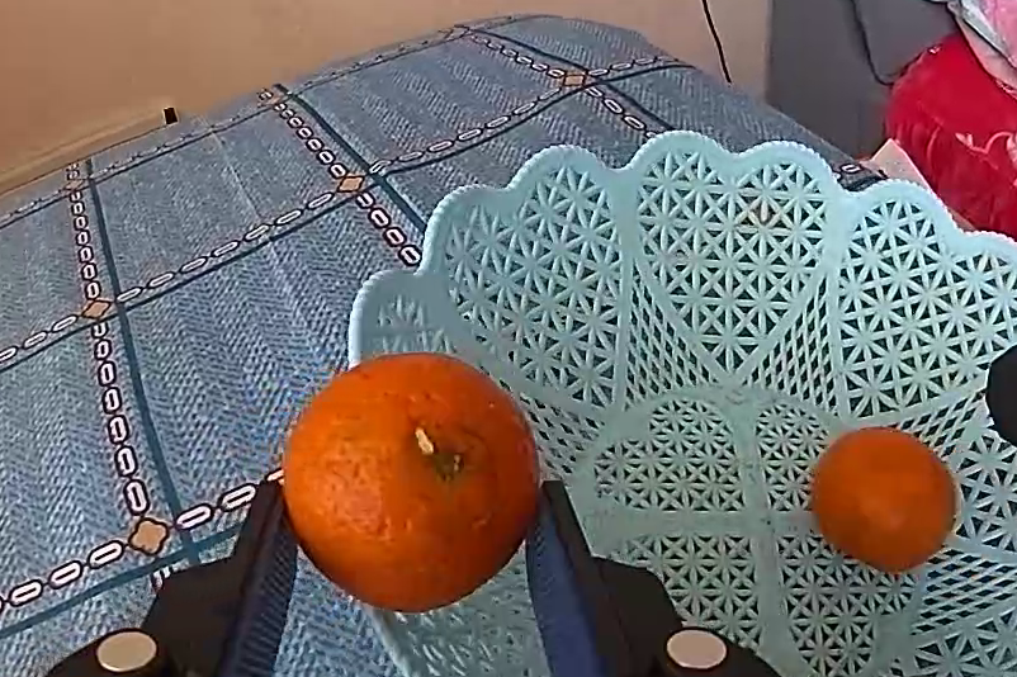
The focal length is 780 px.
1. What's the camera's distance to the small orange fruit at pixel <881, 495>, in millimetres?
~162 mm
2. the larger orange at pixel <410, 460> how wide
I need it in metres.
~0.036 m
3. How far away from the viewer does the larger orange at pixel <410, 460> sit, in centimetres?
~10.3 cm
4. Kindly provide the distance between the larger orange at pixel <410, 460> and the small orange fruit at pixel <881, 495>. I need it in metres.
~0.133 m
